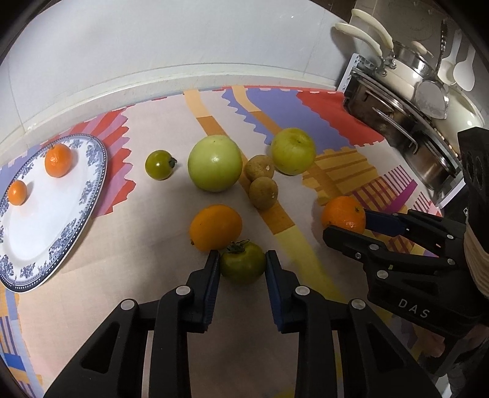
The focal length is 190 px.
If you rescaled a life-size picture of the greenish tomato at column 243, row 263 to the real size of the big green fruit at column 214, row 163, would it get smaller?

No

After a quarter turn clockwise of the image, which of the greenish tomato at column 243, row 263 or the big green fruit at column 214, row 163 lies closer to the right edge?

The big green fruit

